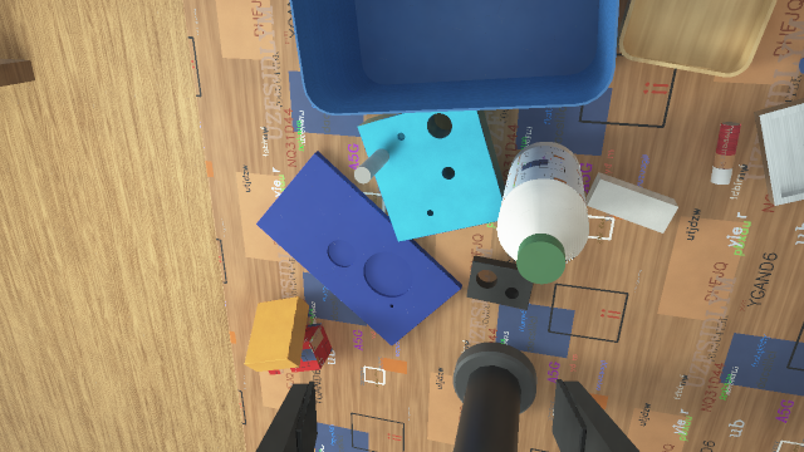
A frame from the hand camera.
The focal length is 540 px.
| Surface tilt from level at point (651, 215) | 0° |
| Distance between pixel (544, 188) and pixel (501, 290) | 190 millimeters |
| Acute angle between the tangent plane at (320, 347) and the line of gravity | 0° |
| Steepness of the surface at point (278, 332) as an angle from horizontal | 57° |
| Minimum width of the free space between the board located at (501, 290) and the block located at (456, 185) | 43 millimeters |
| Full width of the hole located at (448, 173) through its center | 12 millimeters |
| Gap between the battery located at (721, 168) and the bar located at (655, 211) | 31 millimeters |
